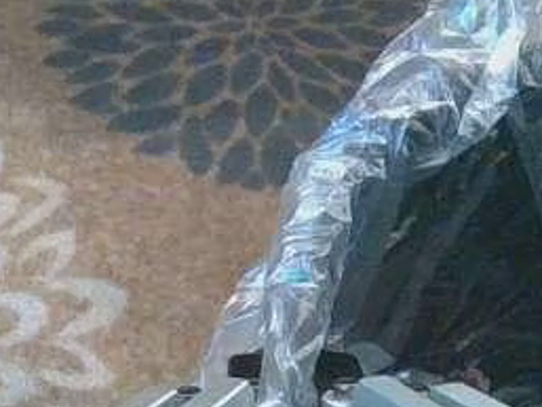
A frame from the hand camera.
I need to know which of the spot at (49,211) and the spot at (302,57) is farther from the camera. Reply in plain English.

Looks like the spot at (302,57).

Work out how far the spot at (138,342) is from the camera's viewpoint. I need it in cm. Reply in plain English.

I'd say 54.3cm.

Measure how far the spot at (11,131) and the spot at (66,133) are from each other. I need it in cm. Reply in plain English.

I'd say 4.1cm.

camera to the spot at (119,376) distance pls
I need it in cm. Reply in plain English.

The camera is 52.6cm from the spot at (119,376).

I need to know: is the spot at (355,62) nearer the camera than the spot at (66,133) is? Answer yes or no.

No

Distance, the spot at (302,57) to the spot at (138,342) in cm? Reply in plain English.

That's roughly 31.7cm.

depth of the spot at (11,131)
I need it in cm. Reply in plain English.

Around 62.5cm.

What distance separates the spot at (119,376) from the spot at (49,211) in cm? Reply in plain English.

I'd say 13.6cm.

